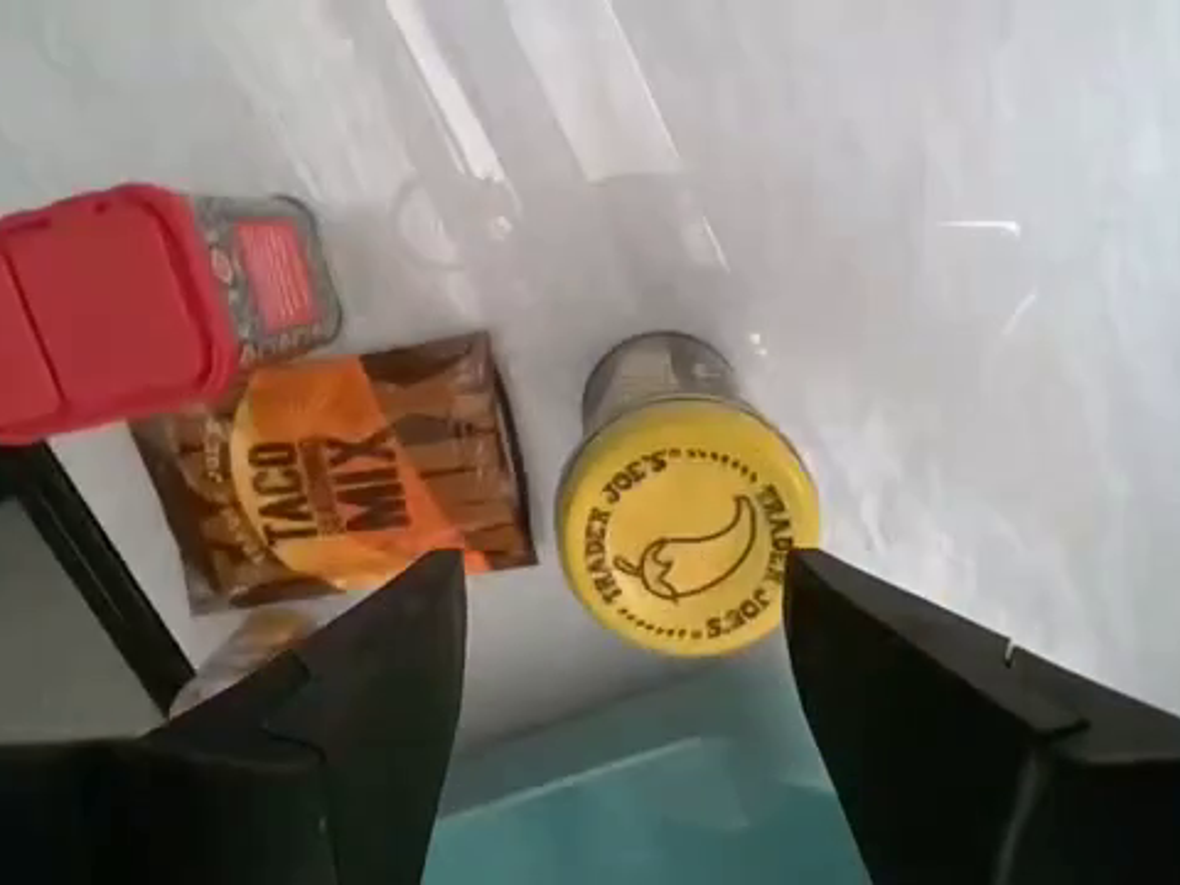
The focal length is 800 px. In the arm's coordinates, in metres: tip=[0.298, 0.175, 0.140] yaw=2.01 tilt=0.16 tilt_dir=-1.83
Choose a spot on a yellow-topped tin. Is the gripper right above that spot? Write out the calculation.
Yellow-topped tin: at (687, 527)
Spot straight below the gripper: (643, 483)
Offset right in the picture ≈ 0.009 m
Offset up in the picture ≈ -0.009 m
Picture right, in the arm's axes = (cos(yaw), sin(yaw)) = (cos(2.01), sin(2.01)) = (-0.425, 0.905)
Picture up, in the arm's axes = (-sin(yaw), cos(yaw)) = (-0.905, -0.425)
Move = offset right × picture right + offset up × picture up = 0.009 × (-0.425, 0.905) + (-0.009) × (-0.905, -0.425) = (0.004, 0.012) m
Target = tip + move = (0.298, 0.175) + (0.004, 0.012) = (0.302, 0.187) m
Distance to move = √(0.004² + 0.012²) = 0.013 m
Lined up (within 0.02 m)? 0.013 < 0.02, so yes
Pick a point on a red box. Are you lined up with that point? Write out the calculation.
Red box: at (89, 310)
Spot straight below the gripper: (643, 483)
Offset right in the picture ≈ -0.121 m
Offset up in the picture ≈ 0.028 m
Picture right, in the arm's axes = (cos(yaw), sin(yaw)) = (cos(2.01), sin(2.01)) = (-0.425, 0.905)
Picture up, in the arm's axes = (-sin(yaw), cos(yaw)) = (-0.905, -0.425)
Move = offset right × picture right + offset up × picture up = -0.121 × (-0.425, 0.905) + 0.028 × (-0.905, -0.425) = (0.026, -0.121) m
Target = tip + move = (0.298, 0.175) + (0.026, -0.121) = (0.324, 0.054) m
Distance to move = √(0.026² + (-0.121)²) = 0.124 m
Lined up (within 0.02 m)? 0.124 ≥ 0.02, so no
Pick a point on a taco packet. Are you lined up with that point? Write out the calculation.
Taco packet: at (347, 468)
Spot straight below the gripper: (643, 483)
Offset right in the picture ≈ -0.094 m
Offset up in the picture ≈ -0.028 m
Picture right, in the arm's axes = (cos(yaw), sin(yaw)) = (cos(2.01), sin(2.01)) = (-0.425, 0.905)
Picture up, in the arm's axes = (-sin(yaw), cos(yaw)) = (-0.905, -0.425)
Move = offset right × picture right + offset up × picture up = -0.094 × (-0.425, 0.905) + (-0.028) × (-0.905, -0.425) = (0.065, -0.073) m
Target = tip + move = (0.298, 0.175) + (0.065, -0.073) = (0.363, 0.102) m
Distance to move = √(0.065² + (-0.073)²) = 0.098 m
Lined up (within 0.02 m)? 0.098 ≥ 0.02, so no
